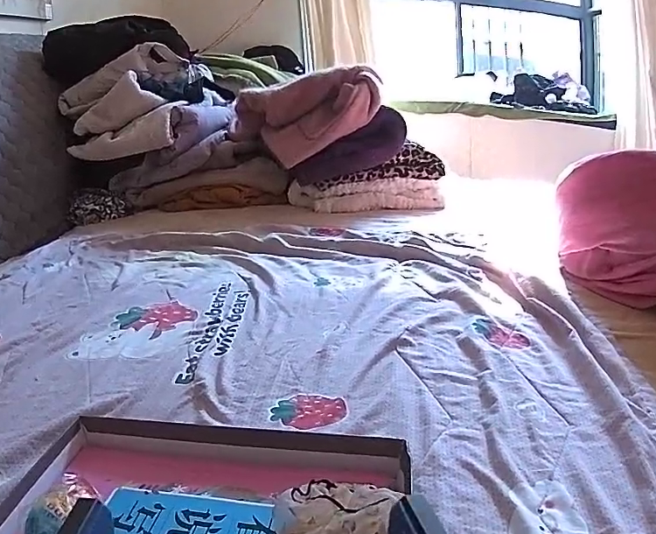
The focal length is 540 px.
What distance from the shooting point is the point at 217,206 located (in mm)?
1335

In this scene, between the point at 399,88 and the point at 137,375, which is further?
the point at 399,88

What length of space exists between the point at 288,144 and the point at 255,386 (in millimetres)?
823

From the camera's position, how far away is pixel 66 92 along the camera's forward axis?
135.9cm

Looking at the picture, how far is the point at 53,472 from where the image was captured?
1.288 ft

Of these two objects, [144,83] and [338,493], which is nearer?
[338,493]

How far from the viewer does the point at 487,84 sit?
2932 millimetres

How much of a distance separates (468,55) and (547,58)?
1.779 ft

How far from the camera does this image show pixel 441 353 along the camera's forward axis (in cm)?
60.0

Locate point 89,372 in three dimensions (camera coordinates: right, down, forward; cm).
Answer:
(-27.2, 11.5, 56.2)

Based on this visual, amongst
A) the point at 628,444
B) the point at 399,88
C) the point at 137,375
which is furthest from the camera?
the point at 399,88

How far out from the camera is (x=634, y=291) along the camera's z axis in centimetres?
72.9

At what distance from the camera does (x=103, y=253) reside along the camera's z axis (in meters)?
0.961

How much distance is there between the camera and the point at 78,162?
1.392 m

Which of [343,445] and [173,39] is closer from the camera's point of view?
[343,445]

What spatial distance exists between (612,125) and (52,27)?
107.55 inches

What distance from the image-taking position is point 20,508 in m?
0.342

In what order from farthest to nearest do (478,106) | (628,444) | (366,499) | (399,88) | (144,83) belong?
(399,88), (478,106), (144,83), (628,444), (366,499)

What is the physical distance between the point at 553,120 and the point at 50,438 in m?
2.875

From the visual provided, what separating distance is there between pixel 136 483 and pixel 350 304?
0.396m

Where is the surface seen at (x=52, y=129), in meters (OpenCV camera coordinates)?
(-0.736, -0.408, 1.313)

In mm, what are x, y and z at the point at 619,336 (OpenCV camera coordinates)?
(397, 75, 648)

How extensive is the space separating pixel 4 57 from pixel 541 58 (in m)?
3.132
